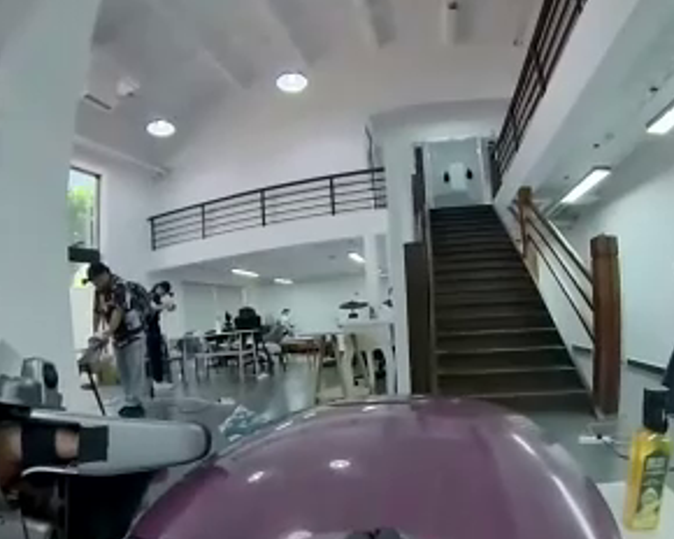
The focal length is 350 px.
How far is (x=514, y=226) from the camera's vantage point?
5.000 metres

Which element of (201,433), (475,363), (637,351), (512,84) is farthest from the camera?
(512,84)

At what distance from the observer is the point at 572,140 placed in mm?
3034

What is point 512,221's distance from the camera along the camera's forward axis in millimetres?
5168

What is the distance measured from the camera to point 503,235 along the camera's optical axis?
488.3 cm

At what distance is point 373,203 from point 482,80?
3.330 metres

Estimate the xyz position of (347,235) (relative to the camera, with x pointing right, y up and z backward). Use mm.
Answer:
(199, 664, -7002)

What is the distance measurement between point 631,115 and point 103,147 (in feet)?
28.409

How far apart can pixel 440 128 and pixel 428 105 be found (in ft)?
2.477

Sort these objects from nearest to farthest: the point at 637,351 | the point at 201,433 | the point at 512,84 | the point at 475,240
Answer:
the point at 201,433, the point at 637,351, the point at 475,240, the point at 512,84

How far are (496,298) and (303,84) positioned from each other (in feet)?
16.732

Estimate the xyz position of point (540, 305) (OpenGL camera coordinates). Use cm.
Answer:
(209.6, -29.5, -327.4)

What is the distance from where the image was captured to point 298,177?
756.9 centimetres

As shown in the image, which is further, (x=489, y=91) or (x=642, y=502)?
(x=489, y=91)

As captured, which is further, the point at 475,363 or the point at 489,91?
the point at 489,91

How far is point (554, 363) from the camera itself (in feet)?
8.288

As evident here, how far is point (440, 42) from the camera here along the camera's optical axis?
22.325ft

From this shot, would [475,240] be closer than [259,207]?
Yes

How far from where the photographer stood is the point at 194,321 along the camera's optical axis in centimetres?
833.1

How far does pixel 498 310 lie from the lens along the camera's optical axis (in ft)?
11.042

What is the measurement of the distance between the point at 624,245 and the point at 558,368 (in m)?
2.488

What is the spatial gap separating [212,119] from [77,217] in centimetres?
359.9

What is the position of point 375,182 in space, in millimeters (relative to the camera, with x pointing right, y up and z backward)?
(741, 1756, -7135)
